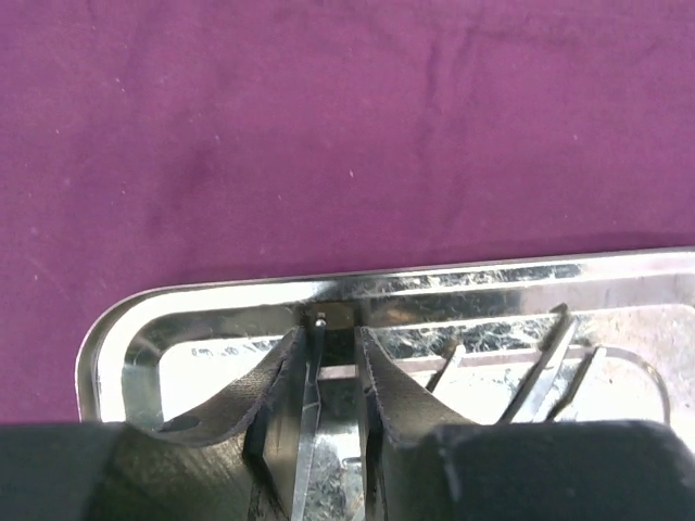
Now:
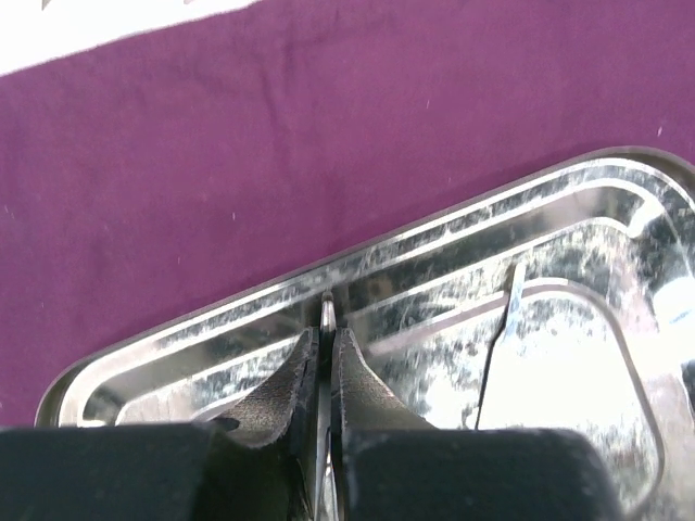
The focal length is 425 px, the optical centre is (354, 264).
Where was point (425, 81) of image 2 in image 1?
[581, 115]
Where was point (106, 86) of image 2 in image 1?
out of view
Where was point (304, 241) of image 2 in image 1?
[411, 223]
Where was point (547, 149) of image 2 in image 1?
[664, 220]
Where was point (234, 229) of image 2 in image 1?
[347, 186]
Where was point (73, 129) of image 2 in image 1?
[220, 26]
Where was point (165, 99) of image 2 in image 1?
[327, 32]
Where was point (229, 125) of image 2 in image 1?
[381, 83]
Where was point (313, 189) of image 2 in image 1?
[438, 176]
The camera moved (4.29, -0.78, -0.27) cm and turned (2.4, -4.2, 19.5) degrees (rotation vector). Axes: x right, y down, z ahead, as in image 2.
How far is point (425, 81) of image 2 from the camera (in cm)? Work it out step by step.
Same point in image 1: (581, 115)
Lens distortion: small
Without the rotation = (581, 115) rotated by (-2.4, 4.2, -19.5) degrees = (555, 56)
Disparity in x = 555 - 425 = 130 px
Pixels from centre = 555 - 354 = 201 px
Depth = (focal length * move right - pixels from centre * move ahead) / disparity = (425 * 4.29 - 201 * (-0.27)) / 130 = (1823.25 - (-54.27)) / 130 = 1877.52 / 130 = 14.4 cm
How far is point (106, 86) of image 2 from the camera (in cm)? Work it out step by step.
Same point in image 1: out of view, so can't triangulate
Estimated depth: about 14.7 cm
